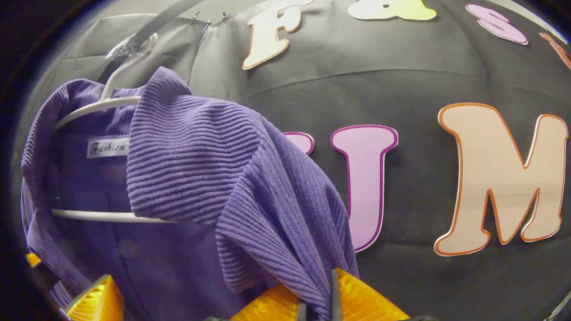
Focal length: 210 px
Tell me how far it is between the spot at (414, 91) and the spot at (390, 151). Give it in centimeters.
Around 14.3cm.
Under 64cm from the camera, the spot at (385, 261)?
Yes.
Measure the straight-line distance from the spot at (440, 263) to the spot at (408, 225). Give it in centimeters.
Around 12.2cm.
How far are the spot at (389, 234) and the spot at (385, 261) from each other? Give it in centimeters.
Around 7.1cm.
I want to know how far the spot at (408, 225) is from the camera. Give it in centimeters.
Around 30.5cm.
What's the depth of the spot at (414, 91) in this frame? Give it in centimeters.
Around 30.9cm.
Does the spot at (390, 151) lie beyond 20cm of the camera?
Yes.
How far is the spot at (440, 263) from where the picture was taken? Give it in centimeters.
Around 26.2cm.
